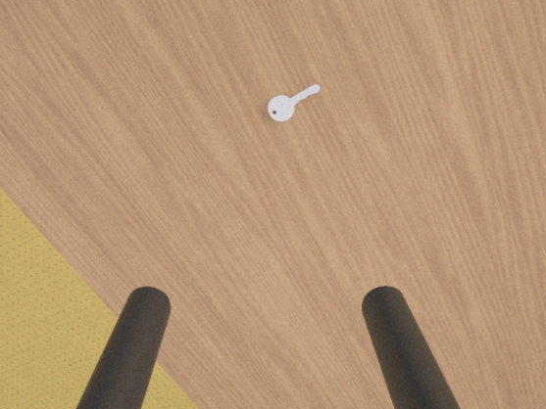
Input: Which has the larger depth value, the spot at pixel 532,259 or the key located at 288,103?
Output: The spot at pixel 532,259.
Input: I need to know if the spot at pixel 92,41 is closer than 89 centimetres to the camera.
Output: Yes.
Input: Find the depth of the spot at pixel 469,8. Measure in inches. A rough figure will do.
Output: 14 inches.
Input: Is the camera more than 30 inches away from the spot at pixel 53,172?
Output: No.
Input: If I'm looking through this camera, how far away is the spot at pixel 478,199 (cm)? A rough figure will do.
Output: 43 centimetres.
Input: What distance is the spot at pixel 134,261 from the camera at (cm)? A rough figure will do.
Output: 48 centimetres.
